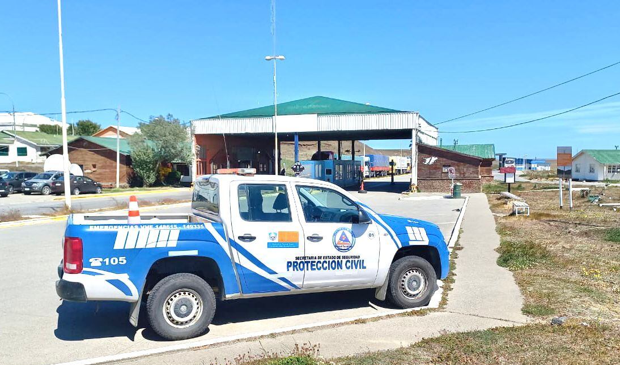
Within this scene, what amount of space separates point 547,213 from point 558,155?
3.79m

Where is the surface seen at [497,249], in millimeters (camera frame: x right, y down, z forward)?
(4469, 1609, 12103)

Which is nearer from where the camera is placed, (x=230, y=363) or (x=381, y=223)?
(x=230, y=363)

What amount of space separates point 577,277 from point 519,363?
4.74 metres

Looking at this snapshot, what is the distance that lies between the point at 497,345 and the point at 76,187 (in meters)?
37.0

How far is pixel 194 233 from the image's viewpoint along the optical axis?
5.97 meters

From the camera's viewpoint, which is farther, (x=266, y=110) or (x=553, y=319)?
(x=266, y=110)

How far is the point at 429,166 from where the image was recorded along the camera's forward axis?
136ft

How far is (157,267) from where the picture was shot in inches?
238

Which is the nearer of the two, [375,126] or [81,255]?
[81,255]

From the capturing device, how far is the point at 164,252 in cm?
582

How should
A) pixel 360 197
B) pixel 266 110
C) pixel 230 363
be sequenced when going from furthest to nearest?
pixel 266 110 → pixel 360 197 → pixel 230 363

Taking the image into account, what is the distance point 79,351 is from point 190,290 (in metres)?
1.35

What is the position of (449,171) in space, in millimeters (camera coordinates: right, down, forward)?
(10758, -829, 39092)

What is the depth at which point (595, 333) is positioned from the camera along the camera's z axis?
18.9 ft

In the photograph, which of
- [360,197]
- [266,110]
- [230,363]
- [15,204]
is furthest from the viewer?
[266,110]

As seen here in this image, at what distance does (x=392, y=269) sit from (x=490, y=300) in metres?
1.70

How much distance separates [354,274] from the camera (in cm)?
681

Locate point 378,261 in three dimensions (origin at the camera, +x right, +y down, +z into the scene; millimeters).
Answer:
(931, 1073, 6922)

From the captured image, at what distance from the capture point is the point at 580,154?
75448mm

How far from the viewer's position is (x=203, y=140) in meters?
46.3

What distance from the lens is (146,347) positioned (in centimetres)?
575

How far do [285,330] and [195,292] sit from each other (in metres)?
1.19
